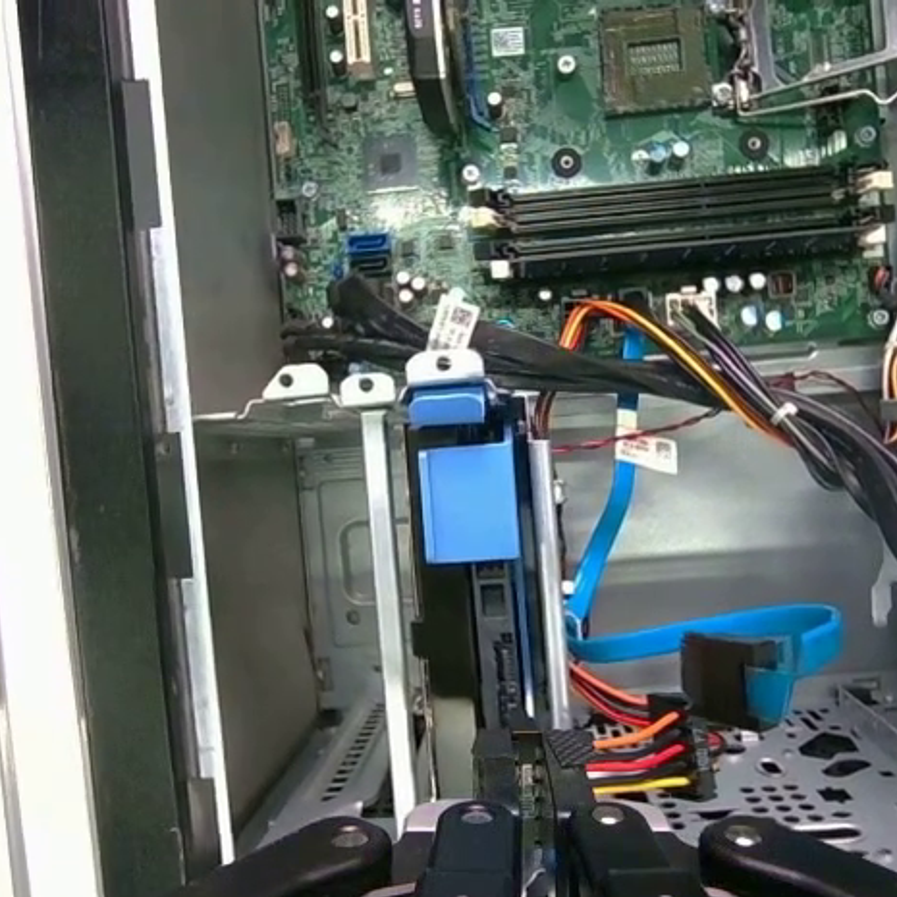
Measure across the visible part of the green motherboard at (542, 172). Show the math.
Physical size ≈ 23.1 cm
Opposite edges: (274, 172), (853, 172)
Size in pixels = 853 − 274 = 579 px
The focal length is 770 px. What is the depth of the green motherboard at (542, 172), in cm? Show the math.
Distance = focal length × physical size ÷ size in pixels = 770 × 23.1 ÷ 579 = 30.7 cm
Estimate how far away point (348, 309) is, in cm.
26.9
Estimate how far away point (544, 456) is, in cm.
18.4
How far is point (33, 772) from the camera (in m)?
0.349
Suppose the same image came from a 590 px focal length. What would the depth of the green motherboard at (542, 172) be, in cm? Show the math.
Distance = focal length × physical size ÷ size in pixels = 590 × 23.1 ÷ 579 = 23.5 cm
